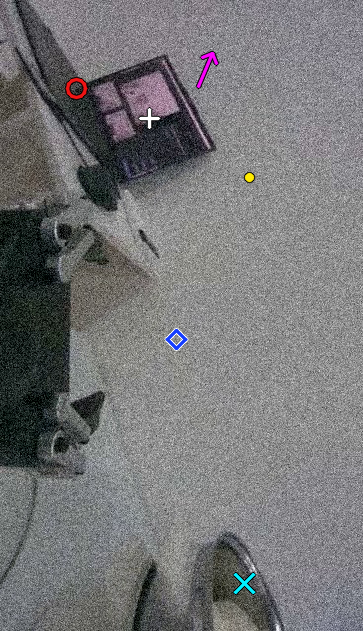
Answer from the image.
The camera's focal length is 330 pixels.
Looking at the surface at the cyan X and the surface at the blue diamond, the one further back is the surface at the blue diamond.
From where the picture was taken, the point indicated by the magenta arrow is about 33.5 inches away.
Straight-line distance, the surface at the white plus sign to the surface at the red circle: 7.2 inches.
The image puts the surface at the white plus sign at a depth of 32.4 inches.
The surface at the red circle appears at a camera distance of 30.0 inches.
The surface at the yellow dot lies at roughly 29.6 inches from the camera.
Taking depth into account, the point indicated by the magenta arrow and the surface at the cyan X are 44.3 inches apart.
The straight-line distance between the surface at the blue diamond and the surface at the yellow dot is 16.2 inches.
